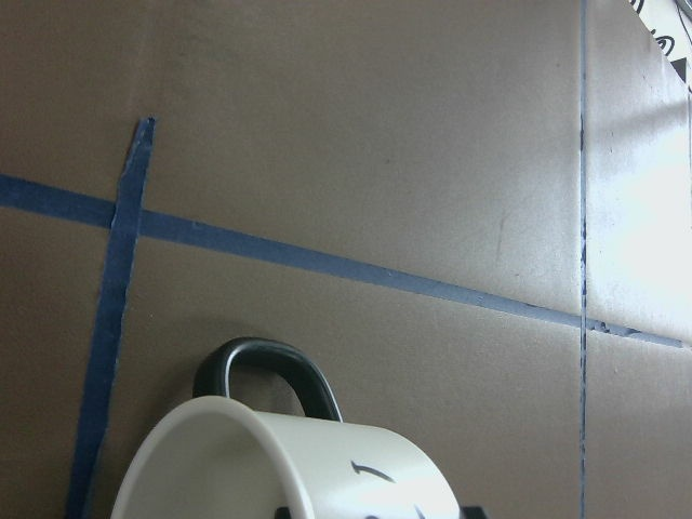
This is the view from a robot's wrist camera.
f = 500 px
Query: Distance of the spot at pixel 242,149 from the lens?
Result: approximately 22.0 cm
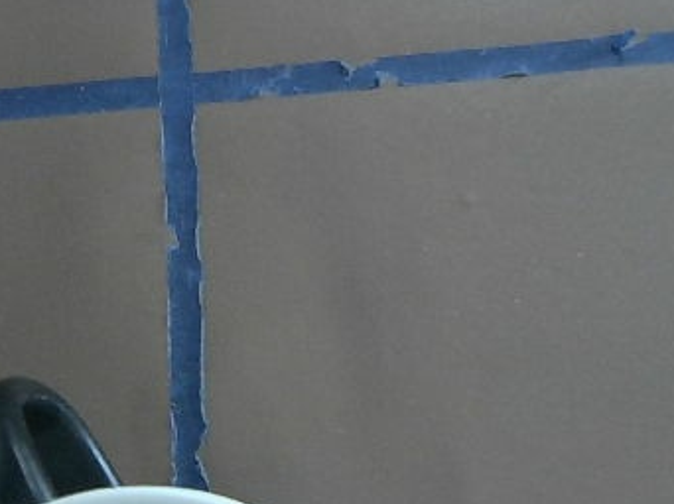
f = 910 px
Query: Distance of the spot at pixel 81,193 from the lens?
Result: approximately 25.9 cm
